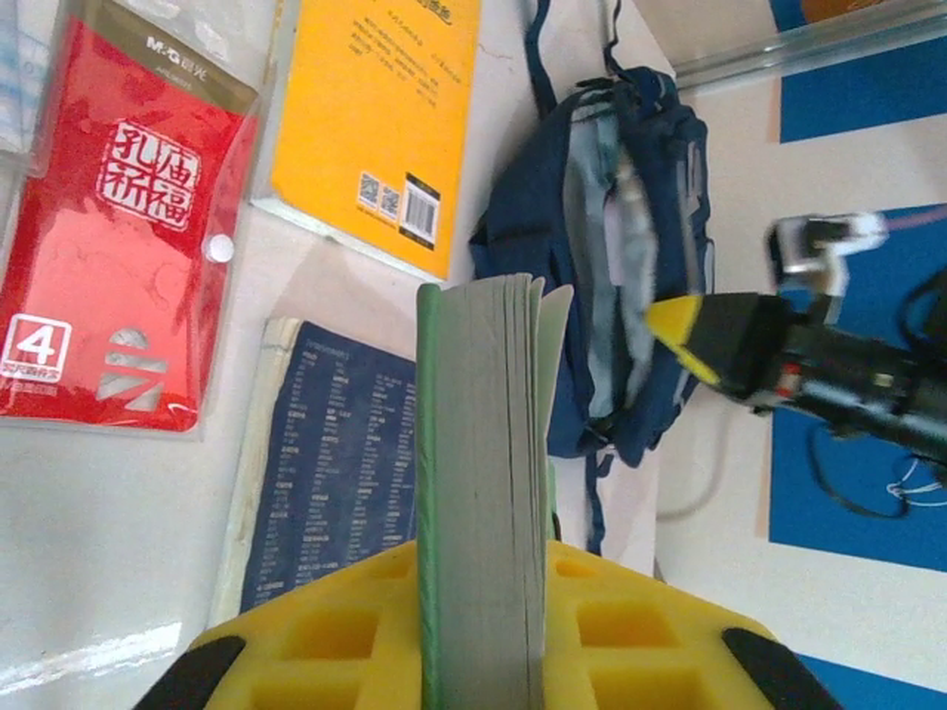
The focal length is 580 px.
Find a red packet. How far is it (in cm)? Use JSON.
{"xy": [123, 247], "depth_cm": 22.4}
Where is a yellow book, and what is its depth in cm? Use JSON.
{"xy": [366, 126], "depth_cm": 31.7}
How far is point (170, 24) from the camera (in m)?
0.24
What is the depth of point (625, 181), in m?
0.45
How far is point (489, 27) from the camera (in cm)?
44.0
